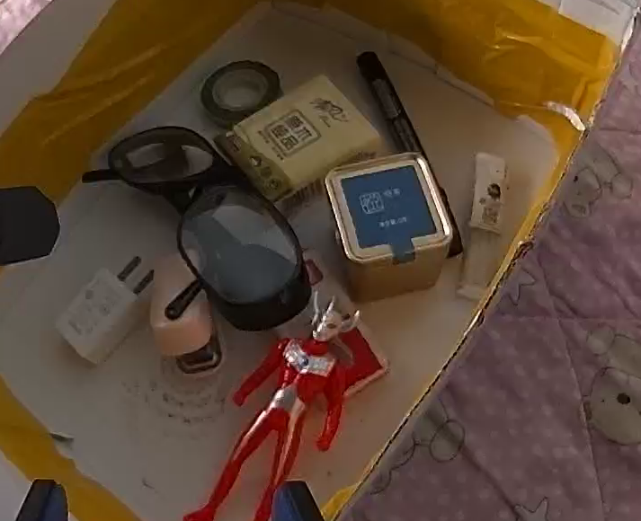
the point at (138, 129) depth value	12.1 in
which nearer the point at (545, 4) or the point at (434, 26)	The point at (545, 4)
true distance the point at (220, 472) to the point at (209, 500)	0.6 in
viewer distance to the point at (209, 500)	9.3 in
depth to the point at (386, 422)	9.8 in
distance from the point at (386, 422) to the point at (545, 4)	8.3 in
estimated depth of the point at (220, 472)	9.7 in
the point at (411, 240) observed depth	9.2 in
